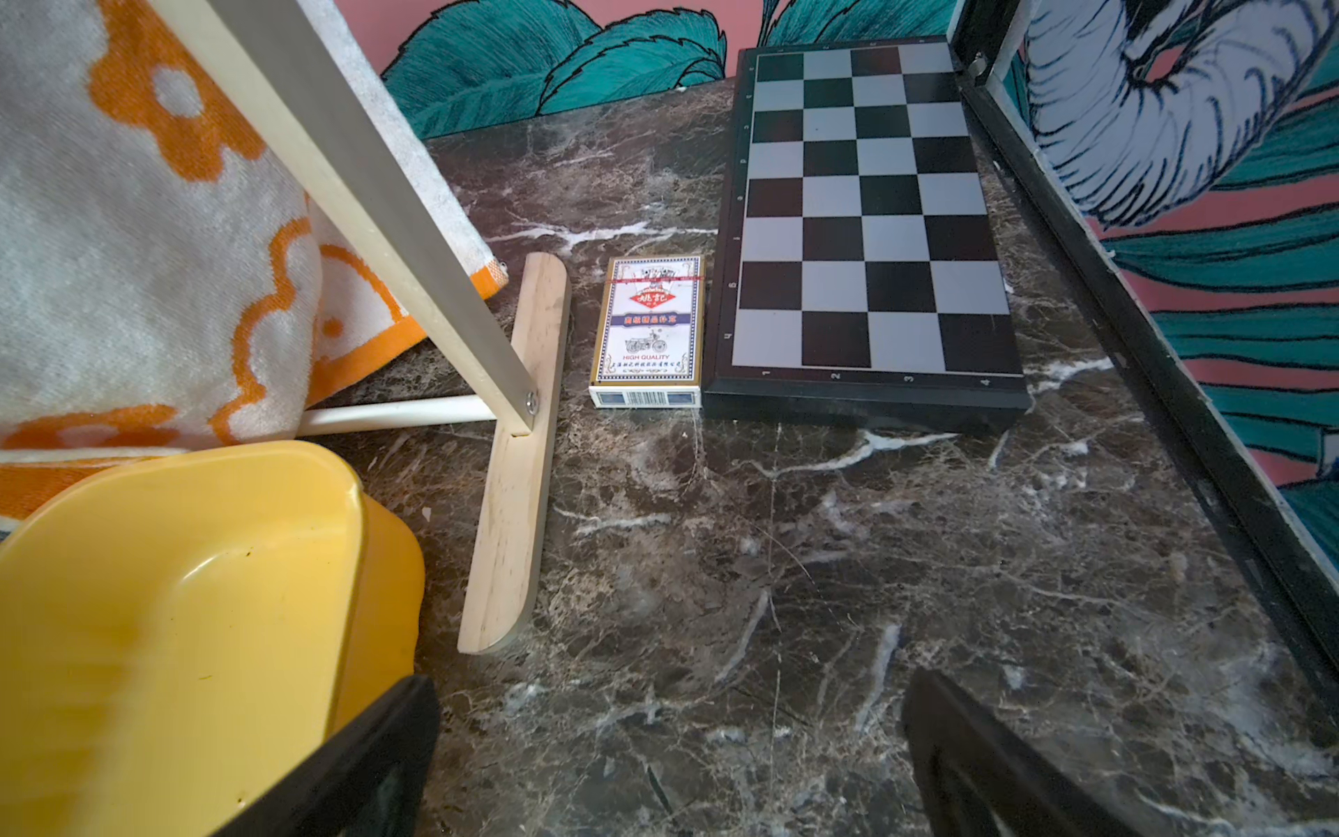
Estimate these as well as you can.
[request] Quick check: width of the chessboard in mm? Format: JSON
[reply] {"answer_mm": 139}
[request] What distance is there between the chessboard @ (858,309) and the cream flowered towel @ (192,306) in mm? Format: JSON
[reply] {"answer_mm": 281}
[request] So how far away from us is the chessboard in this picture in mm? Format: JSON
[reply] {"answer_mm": 233}
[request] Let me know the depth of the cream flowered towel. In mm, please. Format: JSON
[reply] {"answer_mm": 177}
